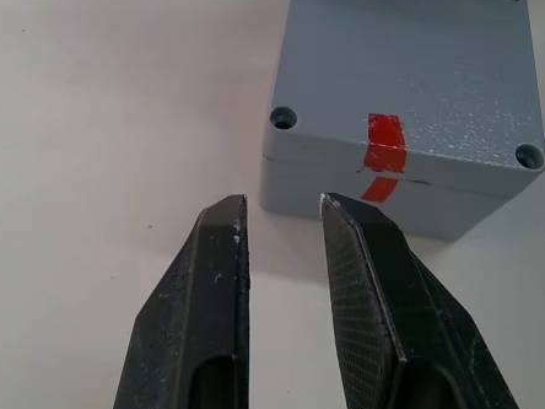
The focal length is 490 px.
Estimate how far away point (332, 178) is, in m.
0.147
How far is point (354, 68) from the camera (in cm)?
14.5
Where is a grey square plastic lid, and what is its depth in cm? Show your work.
Pixel: (430, 49)
Opposite edges: (282, 53), (536, 87)
Size in pixels = √((536 − 282)² + (87 − 53)²) = 256 px
Actual size ≈ 7.5 cm
Distance = focal length × actual size ÷ size in pixels = 490 × 7.5 ÷ 256 = 14.4 cm
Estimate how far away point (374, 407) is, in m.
0.064
